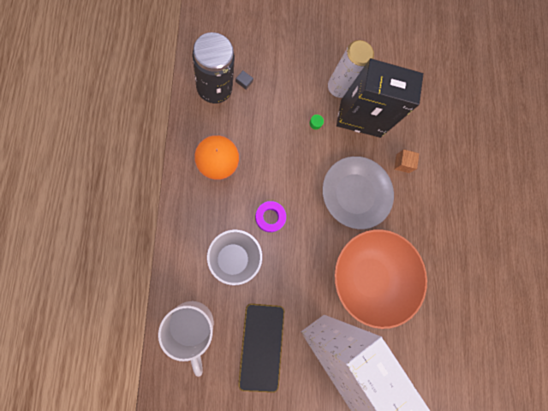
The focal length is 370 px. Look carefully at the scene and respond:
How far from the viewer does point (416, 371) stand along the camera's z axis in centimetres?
72.3

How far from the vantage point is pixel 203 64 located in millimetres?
631

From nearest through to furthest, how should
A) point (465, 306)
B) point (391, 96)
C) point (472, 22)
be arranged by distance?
point (391, 96) < point (465, 306) < point (472, 22)

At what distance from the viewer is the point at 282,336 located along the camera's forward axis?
691 millimetres

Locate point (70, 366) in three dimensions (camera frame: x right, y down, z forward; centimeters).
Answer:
(-70.2, 55.4, 127.1)

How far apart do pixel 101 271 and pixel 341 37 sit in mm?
1118

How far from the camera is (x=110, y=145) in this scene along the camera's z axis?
1.428 meters

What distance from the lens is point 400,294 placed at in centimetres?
73.1

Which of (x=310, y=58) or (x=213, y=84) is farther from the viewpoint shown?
(x=310, y=58)

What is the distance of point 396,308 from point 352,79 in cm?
45.8

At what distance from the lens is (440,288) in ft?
2.496

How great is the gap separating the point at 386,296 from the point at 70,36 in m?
1.550

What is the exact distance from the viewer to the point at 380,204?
0.765m

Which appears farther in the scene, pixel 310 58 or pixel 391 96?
pixel 310 58

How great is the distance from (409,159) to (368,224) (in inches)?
6.44

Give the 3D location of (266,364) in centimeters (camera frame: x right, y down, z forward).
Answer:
(-1.3, 29.2, 67.7)

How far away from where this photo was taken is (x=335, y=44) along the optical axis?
831mm

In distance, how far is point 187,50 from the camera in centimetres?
77.7

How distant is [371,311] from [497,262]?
0.313m

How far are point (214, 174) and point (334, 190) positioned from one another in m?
0.249

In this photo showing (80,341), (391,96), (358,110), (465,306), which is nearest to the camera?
(391,96)

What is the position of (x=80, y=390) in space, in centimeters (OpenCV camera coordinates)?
(-66.4, 63.2, 126.2)

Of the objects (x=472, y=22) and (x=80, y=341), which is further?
(x=80, y=341)
